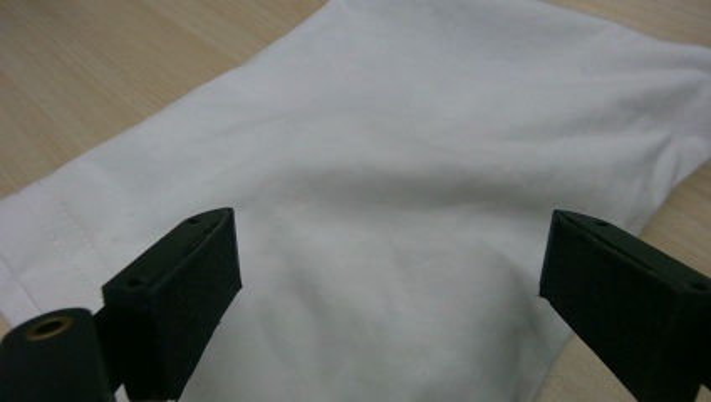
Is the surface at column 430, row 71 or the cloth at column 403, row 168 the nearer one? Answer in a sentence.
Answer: Depth-wise, of the surface at column 430, row 71 and the cloth at column 403, row 168, the nearer is the cloth at column 403, row 168.
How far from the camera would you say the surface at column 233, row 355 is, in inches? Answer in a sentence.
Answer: From the lens, the surface at column 233, row 355 is about 4.4 inches away.
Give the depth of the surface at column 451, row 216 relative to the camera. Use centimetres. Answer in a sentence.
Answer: The distance between the lens and the surface at column 451, row 216 is 13.5 centimetres.
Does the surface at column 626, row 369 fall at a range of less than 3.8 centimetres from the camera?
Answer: No
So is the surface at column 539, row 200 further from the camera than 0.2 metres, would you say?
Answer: No
